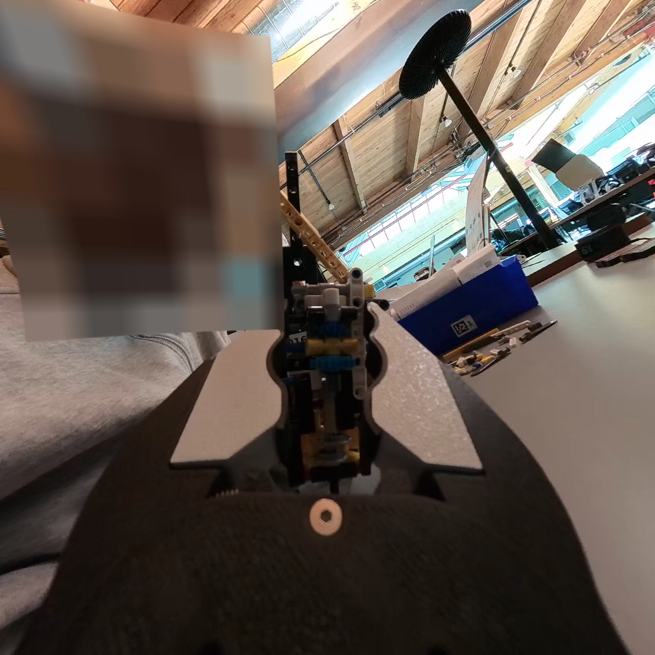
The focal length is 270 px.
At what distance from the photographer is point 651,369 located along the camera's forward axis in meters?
0.20

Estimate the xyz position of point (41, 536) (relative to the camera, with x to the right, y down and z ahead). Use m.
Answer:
(-0.166, 0.121, 0.160)

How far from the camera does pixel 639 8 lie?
4425 millimetres

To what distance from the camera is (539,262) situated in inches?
35.15

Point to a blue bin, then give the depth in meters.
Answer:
(478, 301), 0.533 meters

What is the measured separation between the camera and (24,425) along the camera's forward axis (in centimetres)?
15.6

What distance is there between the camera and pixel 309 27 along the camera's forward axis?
5.704ft

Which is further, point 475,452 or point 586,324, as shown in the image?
point 586,324

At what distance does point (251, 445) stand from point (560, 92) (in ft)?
25.55

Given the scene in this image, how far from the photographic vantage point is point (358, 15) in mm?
2077

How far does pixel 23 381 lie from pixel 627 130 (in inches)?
297.30

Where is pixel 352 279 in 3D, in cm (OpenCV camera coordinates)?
(1.3, -2.5, 14.5)

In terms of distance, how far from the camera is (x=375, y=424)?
0.235ft

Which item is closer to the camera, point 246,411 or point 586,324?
point 246,411

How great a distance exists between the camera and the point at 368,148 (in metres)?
4.68

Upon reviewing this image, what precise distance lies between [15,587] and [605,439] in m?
0.33

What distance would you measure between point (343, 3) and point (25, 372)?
291.4 centimetres

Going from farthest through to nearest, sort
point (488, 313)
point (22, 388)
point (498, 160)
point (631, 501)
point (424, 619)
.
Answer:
point (498, 160)
point (488, 313)
point (22, 388)
point (631, 501)
point (424, 619)
